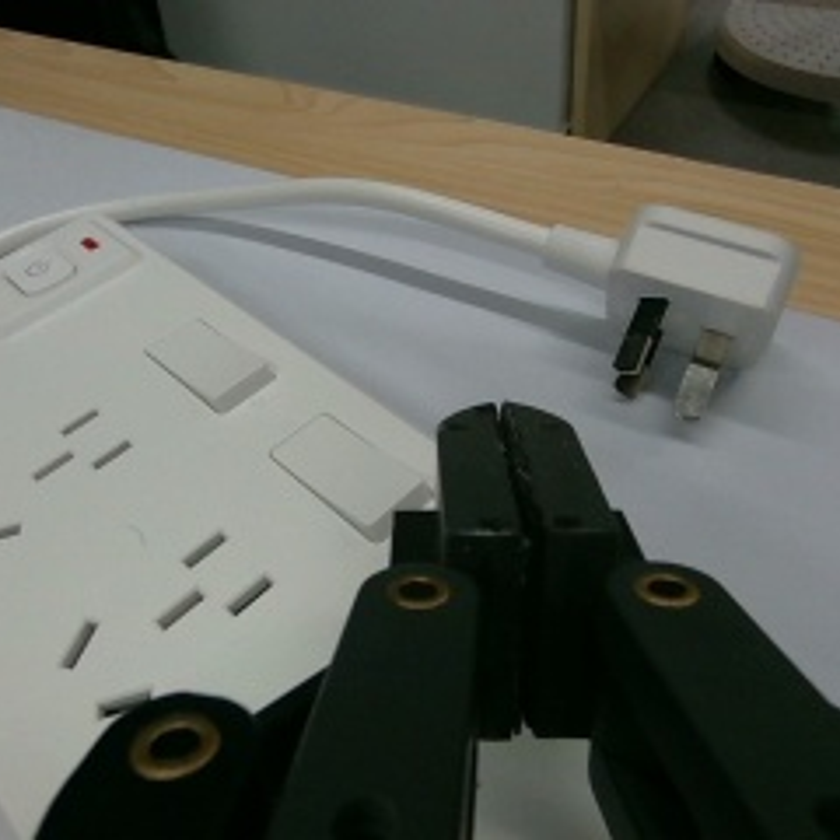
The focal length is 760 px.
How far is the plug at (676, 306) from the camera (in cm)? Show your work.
Actual size ≈ 3.5 cm
Endpoints: (611, 282), (768, 341)
Apparent size = sqrt((768 - 611)^2 + (341 - 282)^2) = 168 px
Distance from the camera = focal length * actual size / apparent size = 760 * 3.5 / 168 = 15.8 cm
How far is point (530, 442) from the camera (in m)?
0.095
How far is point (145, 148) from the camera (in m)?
0.278
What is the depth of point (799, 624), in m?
0.135
